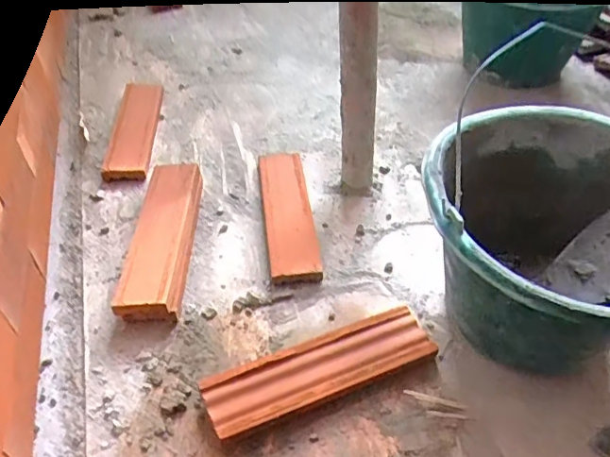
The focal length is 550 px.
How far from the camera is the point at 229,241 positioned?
0.678 meters

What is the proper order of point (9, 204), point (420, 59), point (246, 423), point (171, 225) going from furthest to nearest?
point (420, 59), point (171, 225), point (9, 204), point (246, 423)

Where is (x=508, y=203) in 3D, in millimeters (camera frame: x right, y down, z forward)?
(266, -33, 722)

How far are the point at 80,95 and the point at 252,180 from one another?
14.43 inches

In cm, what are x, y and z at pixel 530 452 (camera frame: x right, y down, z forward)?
(20.3, 20.2, 49.8)

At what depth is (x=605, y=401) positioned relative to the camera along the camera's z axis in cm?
52.4

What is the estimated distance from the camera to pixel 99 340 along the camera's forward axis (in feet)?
1.908

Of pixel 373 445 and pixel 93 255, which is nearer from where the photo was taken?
pixel 373 445

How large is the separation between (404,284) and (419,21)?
0.523 metres

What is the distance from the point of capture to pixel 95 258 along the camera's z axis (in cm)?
66.0

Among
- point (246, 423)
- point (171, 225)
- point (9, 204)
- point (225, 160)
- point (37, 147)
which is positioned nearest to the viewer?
point (246, 423)

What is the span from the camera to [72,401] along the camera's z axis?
0.540 meters

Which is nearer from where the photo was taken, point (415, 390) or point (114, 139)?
point (415, 390)

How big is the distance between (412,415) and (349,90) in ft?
1.140

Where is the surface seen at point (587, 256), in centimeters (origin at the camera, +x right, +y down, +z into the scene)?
(28.2, 2.8, 55.1)

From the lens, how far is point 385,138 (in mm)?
792

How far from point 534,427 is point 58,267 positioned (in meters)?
0.548

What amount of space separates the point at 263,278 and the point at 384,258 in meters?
0.142

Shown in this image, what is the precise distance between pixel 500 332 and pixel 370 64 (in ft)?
0.974

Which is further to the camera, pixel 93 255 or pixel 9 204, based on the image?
pixel 93 255

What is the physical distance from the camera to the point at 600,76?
78.9 cm

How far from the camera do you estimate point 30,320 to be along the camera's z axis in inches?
22.22

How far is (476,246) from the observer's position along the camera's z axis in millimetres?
431
